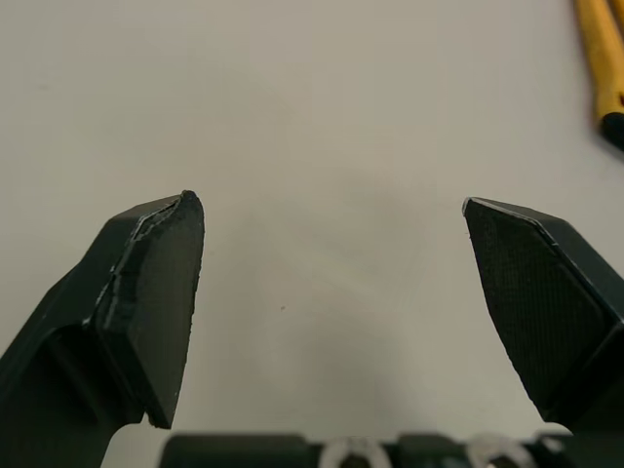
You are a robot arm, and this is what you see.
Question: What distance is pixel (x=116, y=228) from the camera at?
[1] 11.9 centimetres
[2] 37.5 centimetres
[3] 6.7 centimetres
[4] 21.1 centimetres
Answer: 3

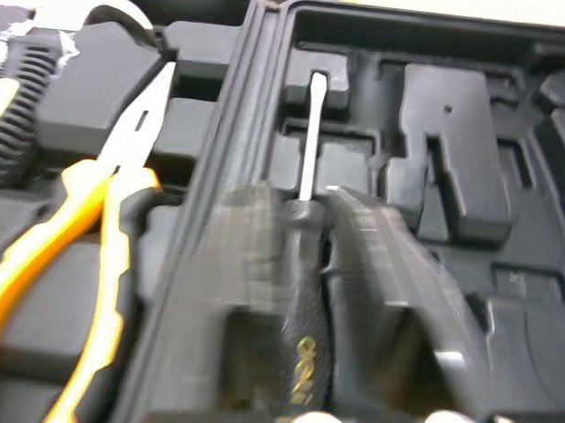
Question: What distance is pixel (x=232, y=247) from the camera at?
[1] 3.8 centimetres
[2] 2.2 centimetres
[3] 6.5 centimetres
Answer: 3

